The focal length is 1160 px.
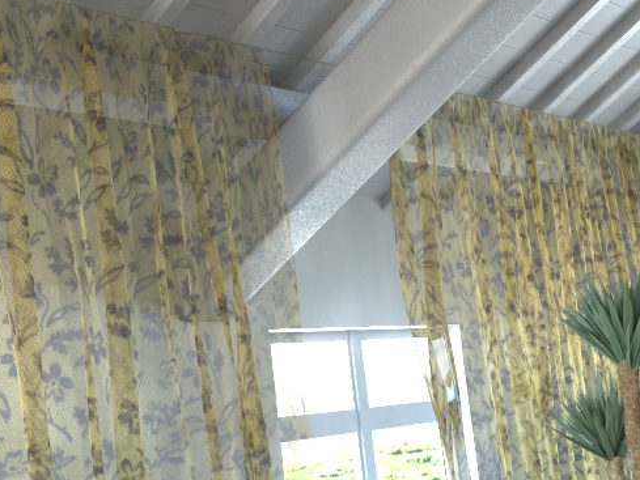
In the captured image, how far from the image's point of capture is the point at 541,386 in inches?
639

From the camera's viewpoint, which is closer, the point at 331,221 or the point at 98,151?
the point at 331,221

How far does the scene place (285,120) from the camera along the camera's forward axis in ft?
15.2

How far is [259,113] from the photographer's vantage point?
942cm

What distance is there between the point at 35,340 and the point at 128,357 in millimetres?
1083

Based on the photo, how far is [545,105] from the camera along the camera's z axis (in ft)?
19.7

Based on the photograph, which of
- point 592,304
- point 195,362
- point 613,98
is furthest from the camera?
point 195,362

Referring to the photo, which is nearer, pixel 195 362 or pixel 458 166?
pixel 195 362

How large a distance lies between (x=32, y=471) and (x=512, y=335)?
753 cm

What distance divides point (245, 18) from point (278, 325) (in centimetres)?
555

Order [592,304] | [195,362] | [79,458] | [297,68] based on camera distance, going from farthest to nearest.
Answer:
[195,362], [79,458], [297,68], [592,304]

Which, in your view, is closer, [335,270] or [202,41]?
[335,270]

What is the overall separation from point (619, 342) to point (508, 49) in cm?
203

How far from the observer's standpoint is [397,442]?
6.15m

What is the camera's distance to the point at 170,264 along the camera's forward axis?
9.20m

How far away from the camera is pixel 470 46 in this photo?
13.7 feet

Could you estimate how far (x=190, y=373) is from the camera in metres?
9.29

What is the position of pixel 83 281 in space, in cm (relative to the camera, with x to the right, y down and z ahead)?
(-180, 32, 892)

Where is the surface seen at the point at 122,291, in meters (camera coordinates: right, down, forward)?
(-2.24, 0.58, 13.28)

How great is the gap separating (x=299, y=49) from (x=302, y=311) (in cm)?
140

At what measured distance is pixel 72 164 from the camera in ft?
29.1

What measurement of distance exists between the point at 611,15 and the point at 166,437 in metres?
5.04

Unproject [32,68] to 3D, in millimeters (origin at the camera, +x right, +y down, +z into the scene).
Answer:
(-2191, -1308, 8940)
